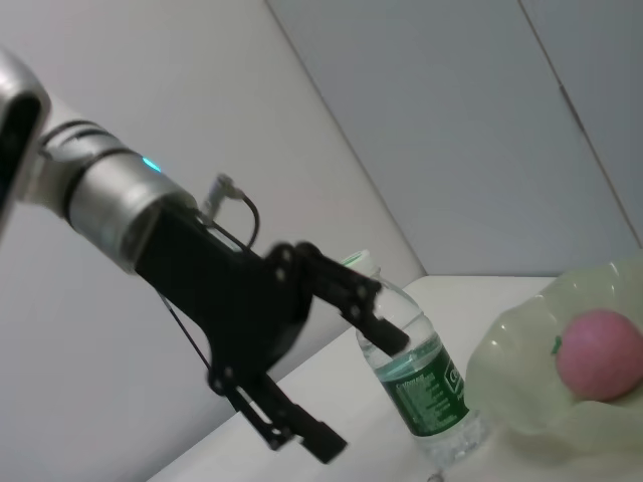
[request] Locate the ruler with one point. Write "not visible" for anything that's not in the picture.
[reply] not visible
[request] What is the true 3D distance from the point at (481, 363) to the point at (181, 157)?
[reply] Somewhere around 53.7 centimeters.
[request] At which pixel can you see a fruit plate, and how far away, in cm? Write "not visible" for anything that's not in the picture.
[reply] (523, 398), 47.4 centimeters
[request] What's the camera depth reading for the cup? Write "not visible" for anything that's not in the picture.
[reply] not visible
